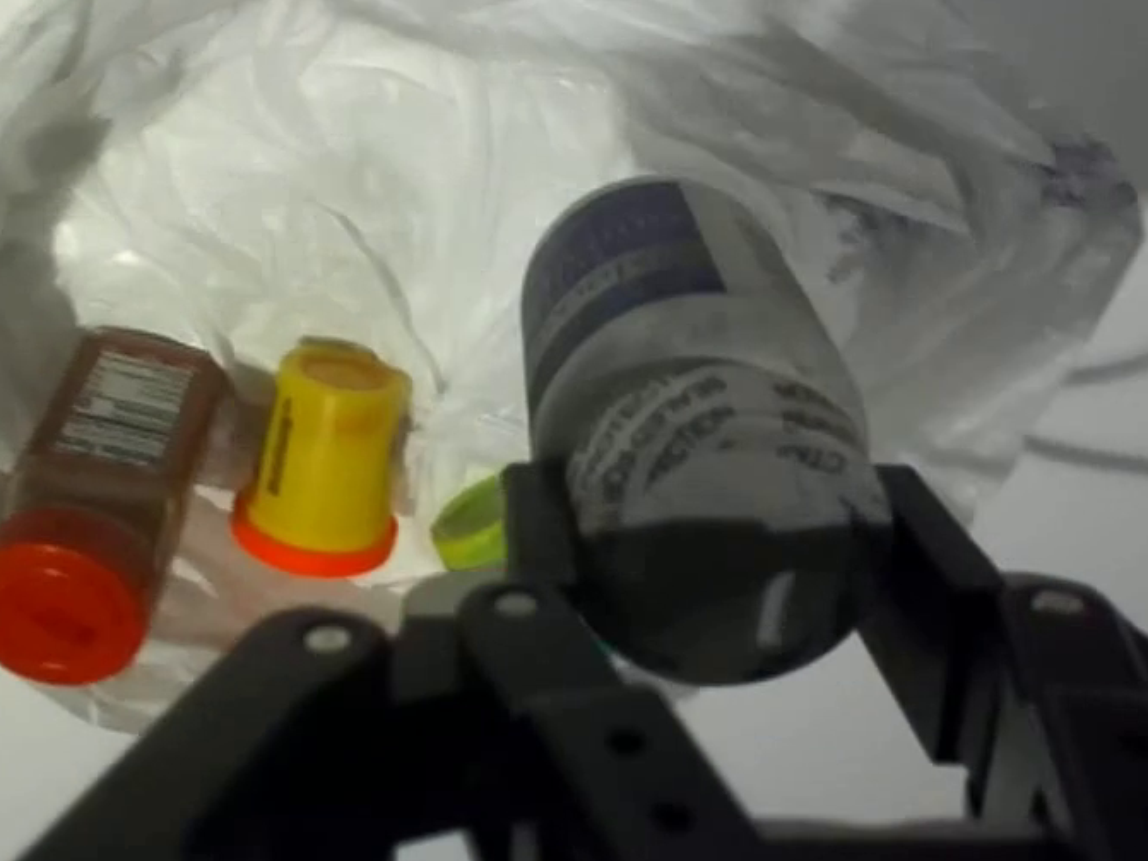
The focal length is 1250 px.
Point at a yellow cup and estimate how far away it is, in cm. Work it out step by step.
Location: (329, 456)
Edge pixels: (298, 576), (369, 349)
Apparent span = √((369 − 298)² + (576 − 349)²) = 238 px
Physical span ≈ 7.0 cm
Distance = focal length × physical span ÷ apparent span = 1250 × 7.0 ÷ 238 = 36.8 cm
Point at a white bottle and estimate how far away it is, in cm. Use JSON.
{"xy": [644, 300], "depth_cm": 16.7}
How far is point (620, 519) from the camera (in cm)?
14.7
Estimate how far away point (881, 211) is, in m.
0.349
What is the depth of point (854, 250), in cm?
35.3
